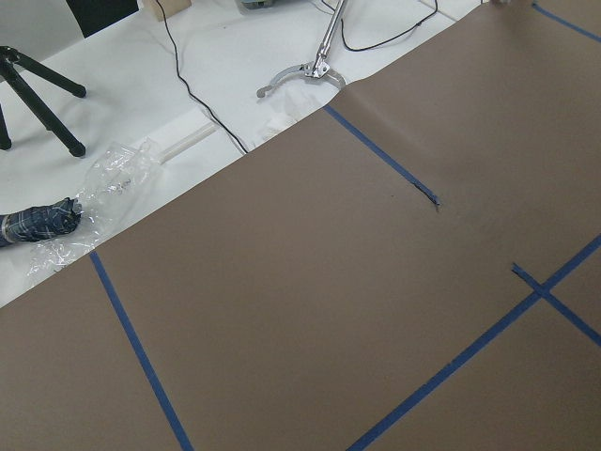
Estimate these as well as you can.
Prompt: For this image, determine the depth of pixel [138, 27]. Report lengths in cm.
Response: 105.0cm.

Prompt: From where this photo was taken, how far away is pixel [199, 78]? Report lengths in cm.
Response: 92.0cm.

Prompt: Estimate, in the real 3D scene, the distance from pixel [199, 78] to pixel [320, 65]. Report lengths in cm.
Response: 25.8cm.

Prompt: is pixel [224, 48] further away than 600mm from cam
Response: Yes.

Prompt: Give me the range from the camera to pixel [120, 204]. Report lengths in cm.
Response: 75.1cm.

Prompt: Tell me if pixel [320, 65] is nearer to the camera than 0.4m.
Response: No.

